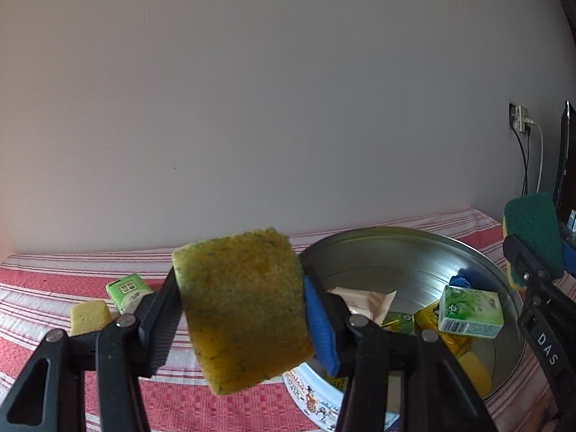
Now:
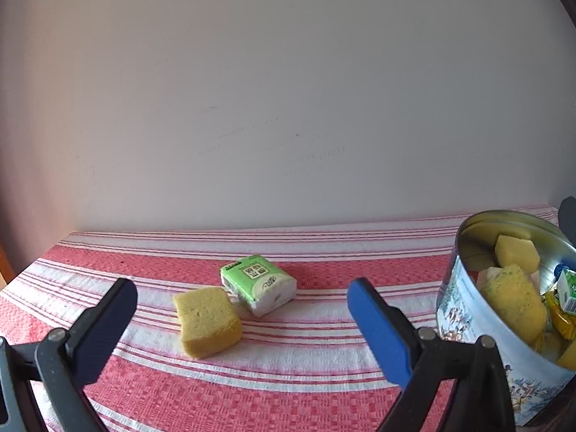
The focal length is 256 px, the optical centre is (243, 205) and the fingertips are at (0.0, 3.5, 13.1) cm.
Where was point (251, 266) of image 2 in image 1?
[126, 283]
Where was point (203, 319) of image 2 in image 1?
[85, 322]
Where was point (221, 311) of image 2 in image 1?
[97, 317]
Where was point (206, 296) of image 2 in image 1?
[91, 306]
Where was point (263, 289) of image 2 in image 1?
[129, 301]
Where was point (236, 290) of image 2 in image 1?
[115, 302]
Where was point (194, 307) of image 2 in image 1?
[82, 314]
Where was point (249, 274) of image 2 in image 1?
[123, 289]
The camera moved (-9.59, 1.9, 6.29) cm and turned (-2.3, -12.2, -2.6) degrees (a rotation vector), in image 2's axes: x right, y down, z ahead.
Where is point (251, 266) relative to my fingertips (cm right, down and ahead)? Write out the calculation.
In image 1: (126, 283)
Lens distortion: too large to triangulate
Estimated depth: about 25.5 cm
Right of the camera = (x - centre x) * depth / focal length = (251 - 243) * 25.5 / 256 = 0.8 cm
Down from the camera = (y - centre y) * depth / focal length = (266 - 205) * 25.5 / 256 = 6.1 cm
From the fingertips = (right, down, depth) - fingertips = (0.8, 6.1, 25.5) - (0.0, 3.5, 13.1) = (0.8, 2.6, 12.4) cm
If I closed now, would that point be between the fingertips? no
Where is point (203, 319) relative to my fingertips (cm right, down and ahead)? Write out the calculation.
In image 1: (85, 322)
Lens distortion: too large to triangulate
Estimated depth: about 19.5 cm
Right of the camera: about -3.3 cm
Down from the camera: about 9.4 cm
From the fingertips = (right, down, depth) - fingertips = (-3.3, 9.4, 19.5) - (0.0, 3.5, 13.1) = (-3.3, 5.9, 6.4) cm
If I closed now, would that point be between the fingertips? no
